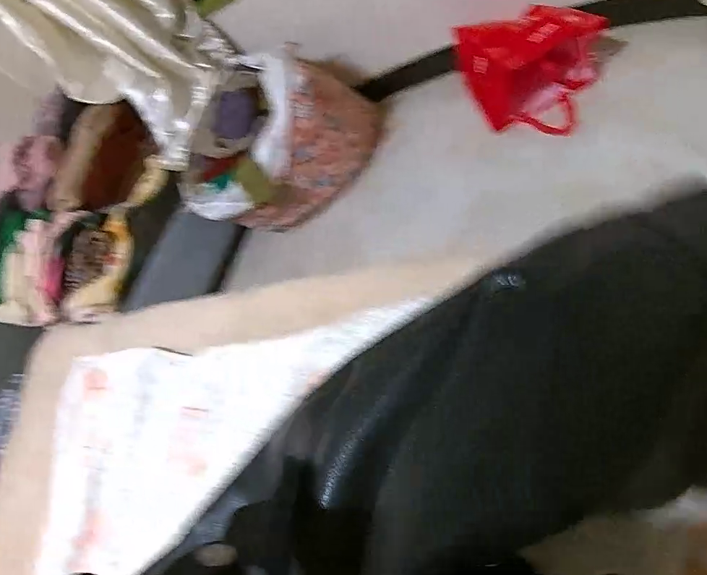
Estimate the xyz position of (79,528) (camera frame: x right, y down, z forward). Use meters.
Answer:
(-0.254, 0.208, 0.304)

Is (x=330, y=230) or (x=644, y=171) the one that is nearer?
(x=644, y=171)

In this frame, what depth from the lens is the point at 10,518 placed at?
717 mm

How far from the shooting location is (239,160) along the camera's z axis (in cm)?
114.8

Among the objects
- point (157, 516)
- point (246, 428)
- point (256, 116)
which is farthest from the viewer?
point (256, 116)

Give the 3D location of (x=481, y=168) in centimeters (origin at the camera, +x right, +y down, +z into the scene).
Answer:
(27.9, -26.8, 93.1)

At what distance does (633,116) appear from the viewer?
2.326 feet

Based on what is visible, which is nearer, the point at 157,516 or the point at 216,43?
the point at 157,516

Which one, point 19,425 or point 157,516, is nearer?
point 157,516

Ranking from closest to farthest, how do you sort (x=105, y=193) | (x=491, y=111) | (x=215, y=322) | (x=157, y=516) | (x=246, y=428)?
(x=246, y=428)
(x=157, y=516)
(x=215, y=322)
(x=491, y=111)
(x=105, y=193)

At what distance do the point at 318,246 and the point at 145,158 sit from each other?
0.739 metres

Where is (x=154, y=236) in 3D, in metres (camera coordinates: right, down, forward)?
(-0.631, -0.182, 1.318)

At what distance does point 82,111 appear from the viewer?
129.7 centimetres

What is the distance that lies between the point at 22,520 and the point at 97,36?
139.8 centimetres

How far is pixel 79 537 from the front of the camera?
0.297 metres

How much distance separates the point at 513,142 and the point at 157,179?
107.5cm

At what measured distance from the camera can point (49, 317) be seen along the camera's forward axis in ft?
4.025

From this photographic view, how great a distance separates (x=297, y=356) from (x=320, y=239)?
3.310 feet

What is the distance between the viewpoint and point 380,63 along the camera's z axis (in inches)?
52.21

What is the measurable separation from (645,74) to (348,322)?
0.977 meters

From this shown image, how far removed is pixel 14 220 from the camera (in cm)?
117.2

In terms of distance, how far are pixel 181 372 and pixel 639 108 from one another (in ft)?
3.016

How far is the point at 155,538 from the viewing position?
20.8 centimetres
